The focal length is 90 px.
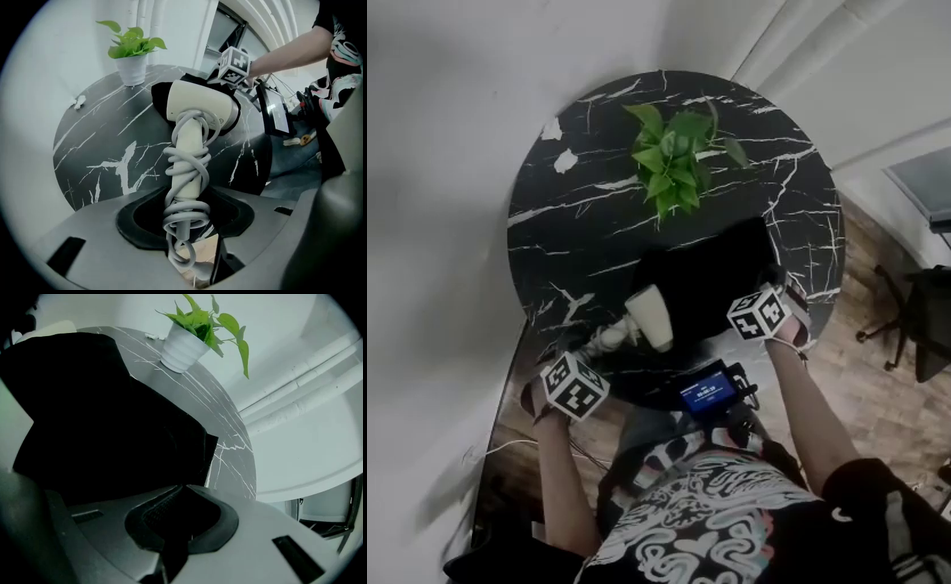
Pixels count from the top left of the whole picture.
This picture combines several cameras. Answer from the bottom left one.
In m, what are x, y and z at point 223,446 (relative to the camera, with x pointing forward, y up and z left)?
(0.198, -0.016, -0.097)

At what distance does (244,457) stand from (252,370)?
31.08 inches

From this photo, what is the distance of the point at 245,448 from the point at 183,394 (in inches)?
10.49

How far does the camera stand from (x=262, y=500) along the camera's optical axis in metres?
0.574

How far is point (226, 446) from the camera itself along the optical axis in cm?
20.5

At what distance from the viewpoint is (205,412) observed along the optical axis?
0.209 m

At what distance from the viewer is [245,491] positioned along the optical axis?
7.39 inches

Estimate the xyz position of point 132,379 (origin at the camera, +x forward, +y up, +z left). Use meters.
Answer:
(0.127, 0.096, 0.081)

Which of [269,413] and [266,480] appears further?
[266,480]

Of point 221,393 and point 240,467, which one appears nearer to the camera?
point 240,467

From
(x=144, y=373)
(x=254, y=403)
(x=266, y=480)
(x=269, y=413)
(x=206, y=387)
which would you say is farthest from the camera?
(x=266, y=480)

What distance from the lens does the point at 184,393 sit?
192 millimetres

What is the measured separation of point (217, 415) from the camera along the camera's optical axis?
237 millimetres

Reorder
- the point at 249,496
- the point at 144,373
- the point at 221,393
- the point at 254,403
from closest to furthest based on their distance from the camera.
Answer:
the point at 144,373, the point at 249,496, the point at 221,393, the point at 254,403

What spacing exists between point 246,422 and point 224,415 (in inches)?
15.87

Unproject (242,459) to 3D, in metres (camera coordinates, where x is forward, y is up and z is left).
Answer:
(0.232, -0.060, -0.175)

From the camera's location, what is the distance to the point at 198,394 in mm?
228

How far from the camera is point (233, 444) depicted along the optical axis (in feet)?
0.758

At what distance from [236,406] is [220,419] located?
0.446 m

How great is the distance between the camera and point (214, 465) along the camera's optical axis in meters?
0.157

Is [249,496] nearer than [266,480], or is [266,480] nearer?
[249,496]

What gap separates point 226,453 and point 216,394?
0.227 m

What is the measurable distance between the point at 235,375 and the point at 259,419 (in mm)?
451
